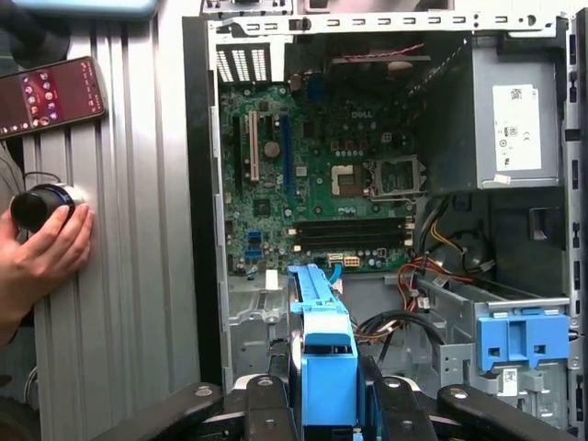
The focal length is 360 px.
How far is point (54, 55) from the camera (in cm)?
46.8
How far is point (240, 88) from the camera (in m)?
0.464
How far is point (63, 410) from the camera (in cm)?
47.7
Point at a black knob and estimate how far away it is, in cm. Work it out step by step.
Position in the image: (33, 207)
Edge pixels: (23, 192), (47, 219)
Span in the image = sqrt((47 - 23)**2 + (219 - 192)**2) = 36 px
Actual span ~ 4.2 cm
Distance from the camera = focal length * actual span / span in the image = 360 * 4.2 / 36 = 42.0 cm
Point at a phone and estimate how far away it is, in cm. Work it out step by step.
Position in the image: (60, 94)
Edge pixels: (41, 67), (55, 127)
Span in the image = sqrt((55 - 41)**2 + (127 - 67)**2) = 62 px
Actual span ~ 7.9 cm
Distance from the camera = focal length * actual span / span in the image = 360 * 7.9 / 62 = 45.9 cm
